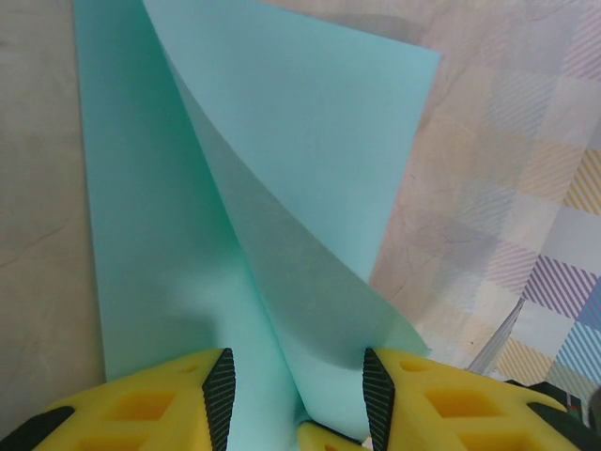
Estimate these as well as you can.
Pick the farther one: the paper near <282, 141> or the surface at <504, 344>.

the surface at <504, 344>

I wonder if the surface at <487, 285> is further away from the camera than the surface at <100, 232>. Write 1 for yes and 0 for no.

1

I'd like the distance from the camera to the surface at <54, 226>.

about 5.8 centimetres

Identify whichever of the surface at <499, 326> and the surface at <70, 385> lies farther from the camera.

the surface at <499, 326>

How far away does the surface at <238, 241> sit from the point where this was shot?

about 8.4 centimetres

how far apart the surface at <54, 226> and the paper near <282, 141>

about 4.8 centimetres

